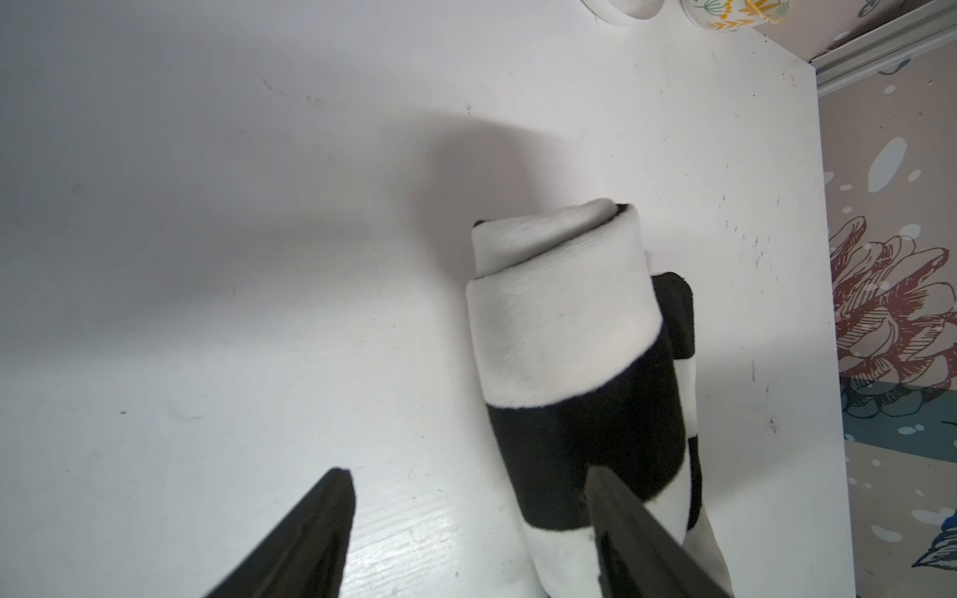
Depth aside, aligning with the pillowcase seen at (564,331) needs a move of 3.6 cm to the right and 1.5 cm up.
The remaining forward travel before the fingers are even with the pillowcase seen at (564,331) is 5.0 cm.
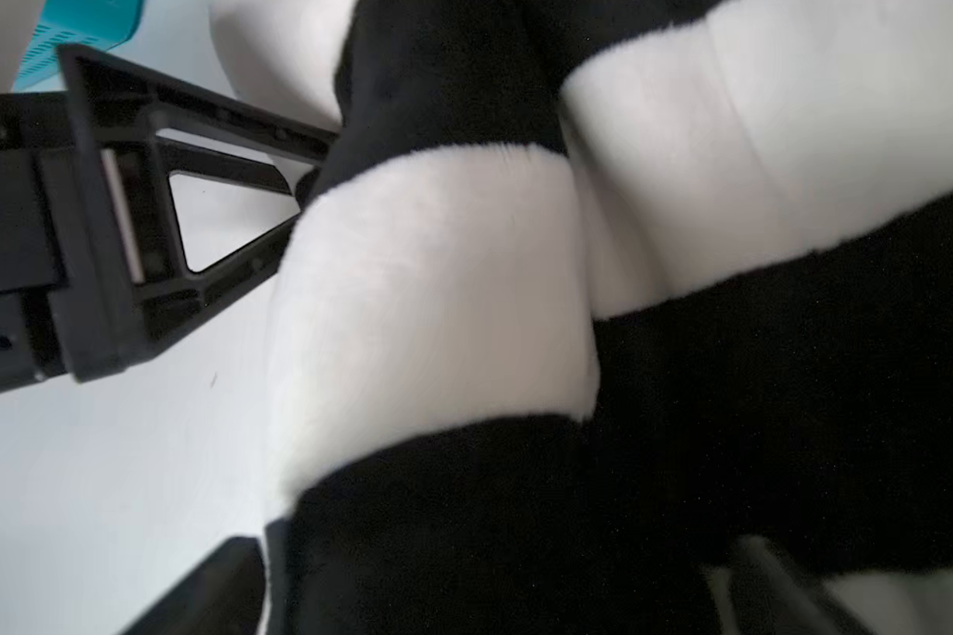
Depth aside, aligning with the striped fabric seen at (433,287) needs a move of 1.2 cm to the left and 4.0 cm up.
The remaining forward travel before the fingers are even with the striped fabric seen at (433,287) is 2.4 cm.
